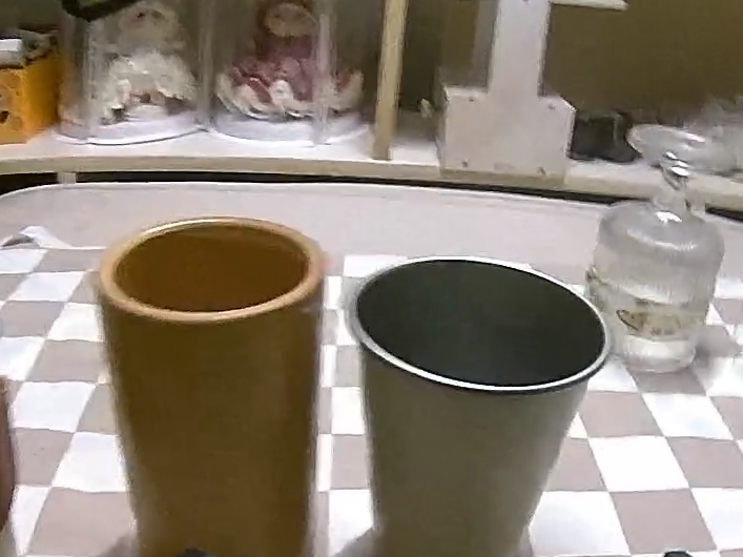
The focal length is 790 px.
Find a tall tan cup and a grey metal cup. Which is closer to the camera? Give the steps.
Tall tan cup: pixel (217, 492), depth ~ 23.8 cm
Grey metal cup: pixel (479, 358), depth ~ 28.9 cm
Comparison: 23.8 < 28.9
Closer: tall tan cup
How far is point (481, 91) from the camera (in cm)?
75.4
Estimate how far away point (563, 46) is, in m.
0.951
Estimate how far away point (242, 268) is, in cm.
25.7
